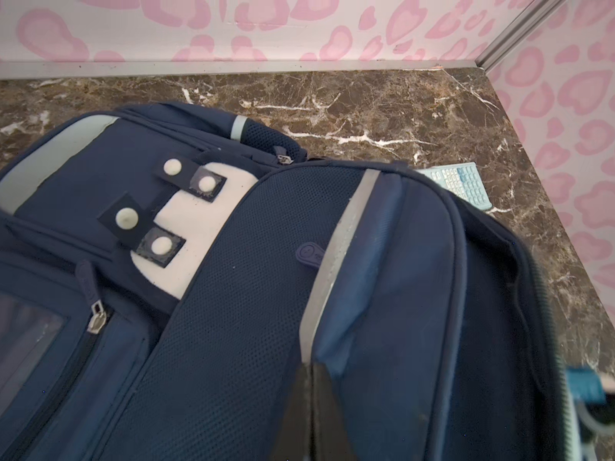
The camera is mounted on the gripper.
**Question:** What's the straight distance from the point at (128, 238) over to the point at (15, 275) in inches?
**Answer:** 3.2 inches

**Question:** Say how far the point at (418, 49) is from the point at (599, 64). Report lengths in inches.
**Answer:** 12.9 inches

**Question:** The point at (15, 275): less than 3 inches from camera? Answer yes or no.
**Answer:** no

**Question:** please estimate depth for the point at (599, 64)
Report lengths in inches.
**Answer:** 18.4 inches

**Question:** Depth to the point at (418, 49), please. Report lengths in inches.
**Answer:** 20.2 inches

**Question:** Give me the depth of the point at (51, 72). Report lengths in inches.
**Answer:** 11.6 inches

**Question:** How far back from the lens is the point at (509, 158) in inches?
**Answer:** 20.2 inches

